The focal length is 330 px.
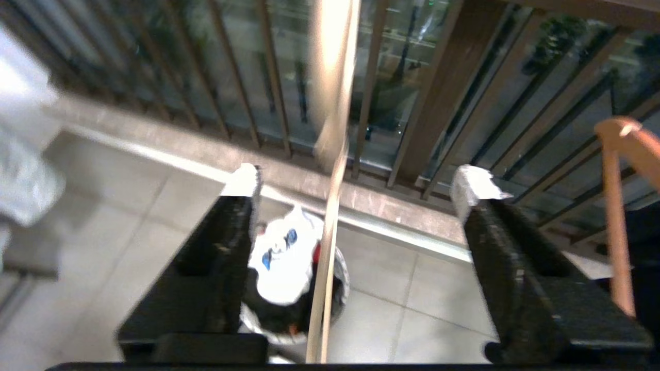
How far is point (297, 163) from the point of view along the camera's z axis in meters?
1.251

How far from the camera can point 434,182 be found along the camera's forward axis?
3.556 feet

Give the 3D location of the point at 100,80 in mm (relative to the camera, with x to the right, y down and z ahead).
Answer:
(-900, -412, 1295)

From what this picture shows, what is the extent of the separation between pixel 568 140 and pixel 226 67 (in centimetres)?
89.3

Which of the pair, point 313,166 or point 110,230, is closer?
point 313,166

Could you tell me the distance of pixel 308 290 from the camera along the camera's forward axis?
101.6 centimetres

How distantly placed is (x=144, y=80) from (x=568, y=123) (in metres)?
1.257

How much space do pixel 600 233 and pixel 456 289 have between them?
0.529 m

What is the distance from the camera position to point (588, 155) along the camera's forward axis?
30.68 inches

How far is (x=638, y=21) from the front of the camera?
0.466m

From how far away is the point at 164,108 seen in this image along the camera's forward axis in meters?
1.268

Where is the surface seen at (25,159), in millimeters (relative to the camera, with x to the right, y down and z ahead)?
(-909, -79, 986)

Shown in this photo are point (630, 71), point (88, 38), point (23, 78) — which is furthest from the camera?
point (23, 78)

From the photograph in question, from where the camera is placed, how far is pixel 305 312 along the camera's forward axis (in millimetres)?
1022

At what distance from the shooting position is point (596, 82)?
0.618 metres

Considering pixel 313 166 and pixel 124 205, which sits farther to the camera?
pixel 124 205

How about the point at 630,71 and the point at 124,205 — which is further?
the point at 124,205

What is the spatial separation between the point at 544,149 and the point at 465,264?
26.92 inches

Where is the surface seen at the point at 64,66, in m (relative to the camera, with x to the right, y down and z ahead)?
(-1.032, -0.465, 1.285)

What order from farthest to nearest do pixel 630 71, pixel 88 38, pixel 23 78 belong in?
pixel 23 78
pixel 88 38
pixel 630 71

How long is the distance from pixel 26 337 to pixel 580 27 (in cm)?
196.7

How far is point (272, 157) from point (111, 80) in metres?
0.682

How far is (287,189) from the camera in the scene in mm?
1272
